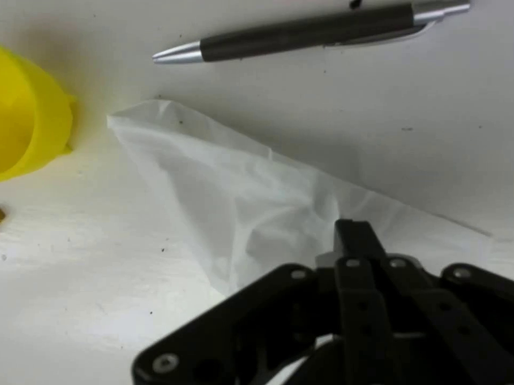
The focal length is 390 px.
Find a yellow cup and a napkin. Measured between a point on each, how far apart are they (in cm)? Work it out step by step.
Yellow cup: pixel (53, 114), depth ≈ 17.6 cm
Napkin: pixel (255, 187), depth ≈ 18.1 cm
Offset across the image ≈ 9.6 cm
Depth offset = 18.1 − 17.6 = 0.5 cm
Total distance = √(offset across the image² + depth offset²) = √(9.6² + 0.5²) = 9.6 cm
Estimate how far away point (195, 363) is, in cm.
8.6
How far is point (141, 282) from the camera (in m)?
0.206
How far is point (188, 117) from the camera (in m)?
0.186
